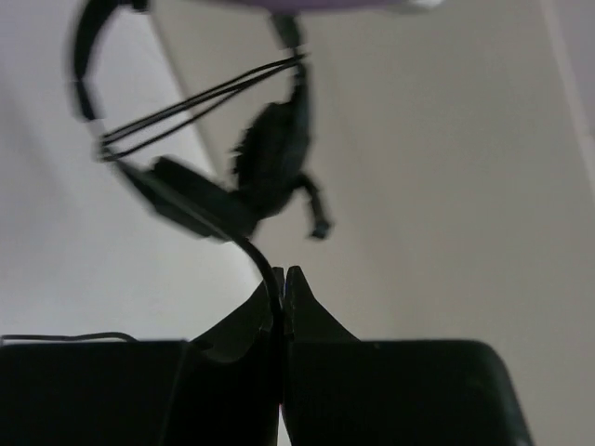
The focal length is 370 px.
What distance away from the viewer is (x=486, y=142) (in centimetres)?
47.1

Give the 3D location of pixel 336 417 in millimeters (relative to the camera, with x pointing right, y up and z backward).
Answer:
(3, -15, -29)

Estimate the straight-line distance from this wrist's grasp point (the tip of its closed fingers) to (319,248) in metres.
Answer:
0.49

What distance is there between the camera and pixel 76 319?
45.5 centimetres

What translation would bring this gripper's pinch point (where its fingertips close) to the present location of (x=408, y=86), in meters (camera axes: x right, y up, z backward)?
(0.150, 0.204, -0.336)

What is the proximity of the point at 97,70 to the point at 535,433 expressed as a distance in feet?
2.94

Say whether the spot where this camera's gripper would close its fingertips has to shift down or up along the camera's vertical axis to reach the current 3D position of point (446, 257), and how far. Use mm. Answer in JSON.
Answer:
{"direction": "down", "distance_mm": 29}

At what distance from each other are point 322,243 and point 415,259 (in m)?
0.16

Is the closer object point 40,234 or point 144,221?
point 40,234

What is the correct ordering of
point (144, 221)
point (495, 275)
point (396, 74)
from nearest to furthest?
point (396, 74) → point (495, 275) → point (144, 221)

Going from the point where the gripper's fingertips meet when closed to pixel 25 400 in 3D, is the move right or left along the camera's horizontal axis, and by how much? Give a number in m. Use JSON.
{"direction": "left", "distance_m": 0.018}

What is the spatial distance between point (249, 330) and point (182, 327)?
0.55 meters

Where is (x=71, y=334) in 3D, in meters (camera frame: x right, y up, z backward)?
(-0.280, -0.134, -0.446)

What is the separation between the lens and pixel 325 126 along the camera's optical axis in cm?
55.6

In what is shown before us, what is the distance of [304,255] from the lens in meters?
0.66

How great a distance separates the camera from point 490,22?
42.5 cm

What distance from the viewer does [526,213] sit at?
0.48m

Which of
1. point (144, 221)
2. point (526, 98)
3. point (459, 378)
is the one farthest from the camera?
point (144, 221)

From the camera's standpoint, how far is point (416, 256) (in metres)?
0.57

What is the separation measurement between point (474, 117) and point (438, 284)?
0.25m

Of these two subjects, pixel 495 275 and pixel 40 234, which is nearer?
pixel 40 234

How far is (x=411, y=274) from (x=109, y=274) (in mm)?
447

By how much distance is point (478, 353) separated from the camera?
0.108ft

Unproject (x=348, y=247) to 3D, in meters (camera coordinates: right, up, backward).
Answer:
(0.082, -0.037, -0.616)

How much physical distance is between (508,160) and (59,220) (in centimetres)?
58.0

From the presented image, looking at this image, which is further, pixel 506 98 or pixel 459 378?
pixel 506 98

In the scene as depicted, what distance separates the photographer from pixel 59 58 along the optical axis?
0.51 meters
